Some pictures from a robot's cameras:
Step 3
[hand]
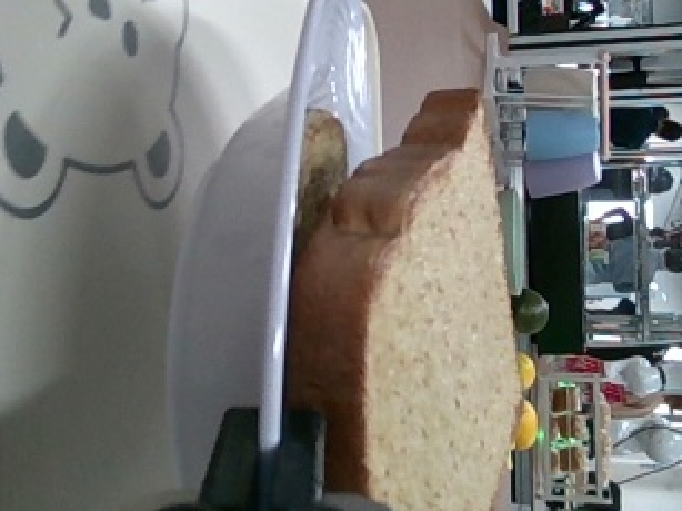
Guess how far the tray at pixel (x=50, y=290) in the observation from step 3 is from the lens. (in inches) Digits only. 8.5
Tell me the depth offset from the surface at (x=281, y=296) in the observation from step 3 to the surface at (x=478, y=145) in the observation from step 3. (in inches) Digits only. 3.4
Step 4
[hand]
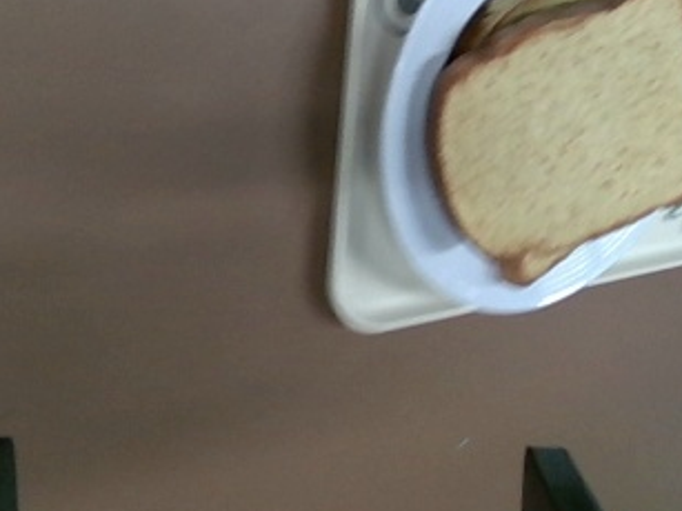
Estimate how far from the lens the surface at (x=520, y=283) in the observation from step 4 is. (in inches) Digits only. 17.7
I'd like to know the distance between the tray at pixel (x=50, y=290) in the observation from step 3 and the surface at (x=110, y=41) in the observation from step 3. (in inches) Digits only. 2.9
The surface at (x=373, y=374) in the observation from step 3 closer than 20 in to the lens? Yes.
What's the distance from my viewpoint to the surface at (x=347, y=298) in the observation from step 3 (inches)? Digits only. 6.6
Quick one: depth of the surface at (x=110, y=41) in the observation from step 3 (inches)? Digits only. 9.4
